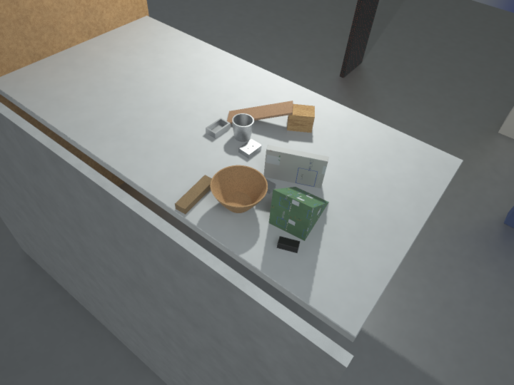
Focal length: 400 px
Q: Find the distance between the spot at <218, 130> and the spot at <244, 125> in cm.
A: 9.2
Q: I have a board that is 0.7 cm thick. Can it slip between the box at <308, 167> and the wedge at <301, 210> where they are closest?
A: Yes
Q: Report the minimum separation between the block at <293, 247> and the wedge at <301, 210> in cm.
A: 2.3
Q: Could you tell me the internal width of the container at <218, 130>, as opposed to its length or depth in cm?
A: 3.4
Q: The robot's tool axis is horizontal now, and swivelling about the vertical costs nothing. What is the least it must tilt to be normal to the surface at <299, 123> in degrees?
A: 0
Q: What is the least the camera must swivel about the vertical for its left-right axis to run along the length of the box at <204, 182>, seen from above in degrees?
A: 58
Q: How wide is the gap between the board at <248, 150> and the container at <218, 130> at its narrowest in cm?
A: 10.0
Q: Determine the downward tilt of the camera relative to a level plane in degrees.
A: 48
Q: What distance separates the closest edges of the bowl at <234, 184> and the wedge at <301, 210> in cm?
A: 3.0
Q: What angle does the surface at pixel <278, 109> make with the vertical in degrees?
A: 72
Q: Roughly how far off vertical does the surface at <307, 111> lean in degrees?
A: 90
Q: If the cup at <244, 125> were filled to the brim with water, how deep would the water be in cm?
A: 6.7
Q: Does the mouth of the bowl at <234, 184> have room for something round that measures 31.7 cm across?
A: No
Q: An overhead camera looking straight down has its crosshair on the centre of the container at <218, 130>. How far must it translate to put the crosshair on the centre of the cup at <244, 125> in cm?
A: 8.7
